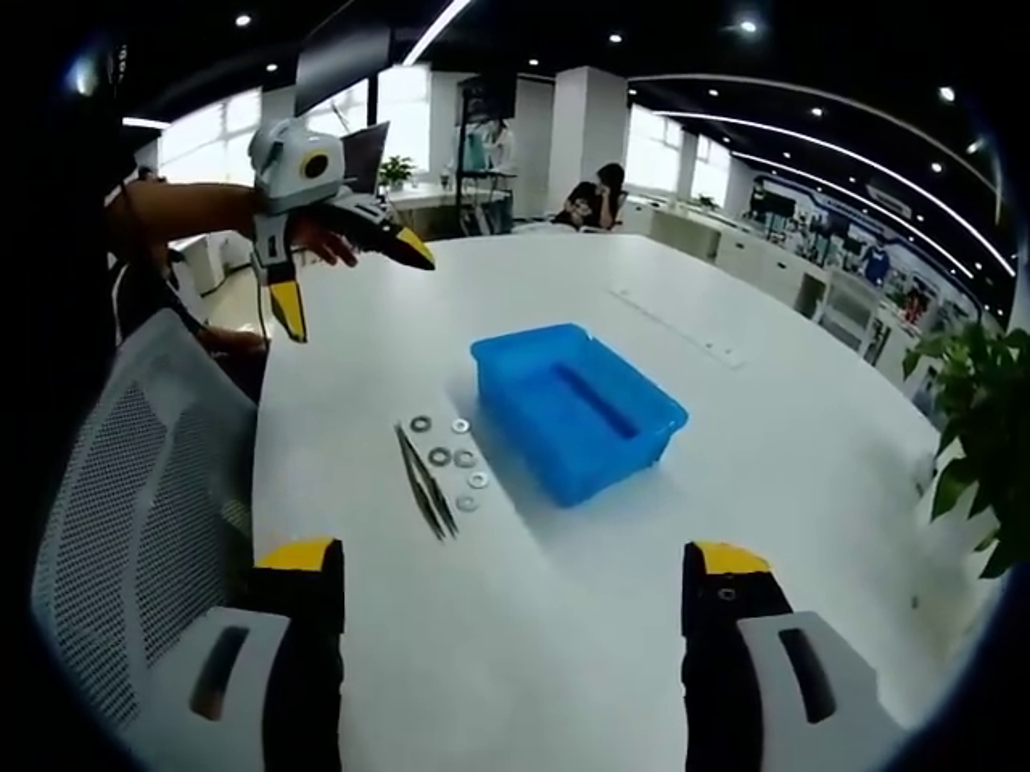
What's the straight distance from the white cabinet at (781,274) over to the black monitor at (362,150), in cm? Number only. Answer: 251.8
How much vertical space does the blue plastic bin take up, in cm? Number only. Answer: 5.3
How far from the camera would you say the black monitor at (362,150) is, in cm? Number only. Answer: 73.7
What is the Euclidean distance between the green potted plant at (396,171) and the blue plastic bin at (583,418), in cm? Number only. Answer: 338.0
